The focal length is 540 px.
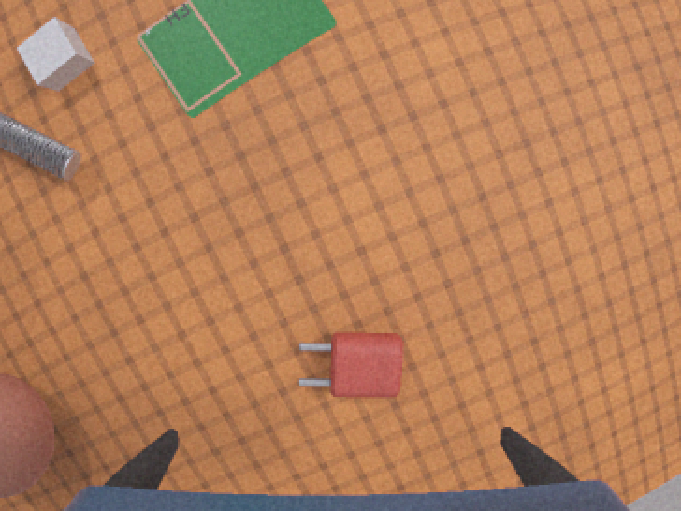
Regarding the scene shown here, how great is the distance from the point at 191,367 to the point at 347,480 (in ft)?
0.355

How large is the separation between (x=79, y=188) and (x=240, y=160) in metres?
0.085

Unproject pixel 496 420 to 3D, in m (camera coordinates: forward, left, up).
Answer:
(0.286, -0.089, -0.092)

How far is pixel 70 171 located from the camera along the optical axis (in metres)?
0.233

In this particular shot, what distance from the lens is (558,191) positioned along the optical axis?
0.269 m

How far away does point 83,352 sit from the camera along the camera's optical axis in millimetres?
266

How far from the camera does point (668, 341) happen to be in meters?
0.287

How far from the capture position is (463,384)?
282 mm

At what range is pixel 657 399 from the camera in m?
0.293

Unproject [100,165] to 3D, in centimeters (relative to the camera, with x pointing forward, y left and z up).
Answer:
(25.3, 12.1, 4.8)

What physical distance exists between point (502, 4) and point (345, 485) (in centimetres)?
27.7

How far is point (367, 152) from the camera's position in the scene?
10.26 inches

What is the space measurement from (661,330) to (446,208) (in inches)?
6.20

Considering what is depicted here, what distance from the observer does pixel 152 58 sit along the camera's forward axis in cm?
24.6
